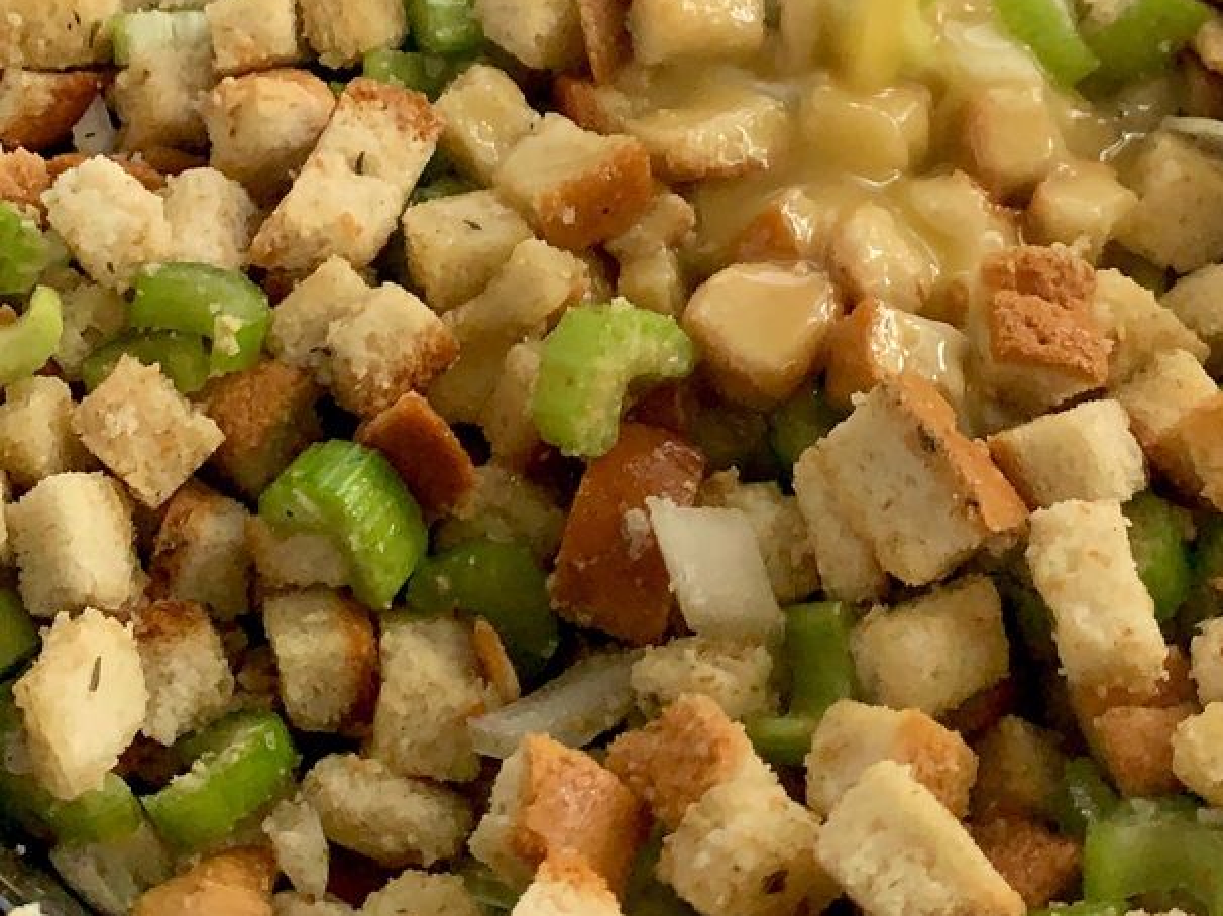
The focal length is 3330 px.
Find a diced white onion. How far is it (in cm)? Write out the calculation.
Pixel: (560, 709)
Edge pixels: (473, 741), (632, 680)
Apparent size = sqrt((632 - 473)^2 + (741 - 680)^2) = 170 px
Actual size: about 2.2 cm
Depth = focal length * actual size / apparent size = 3330 * 2.2 / 170 = 43.1 cm
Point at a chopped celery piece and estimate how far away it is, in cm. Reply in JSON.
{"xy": [1177, 862], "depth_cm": 40.5}
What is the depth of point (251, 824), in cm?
42.4
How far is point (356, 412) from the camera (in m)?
0.453
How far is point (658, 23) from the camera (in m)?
0.479
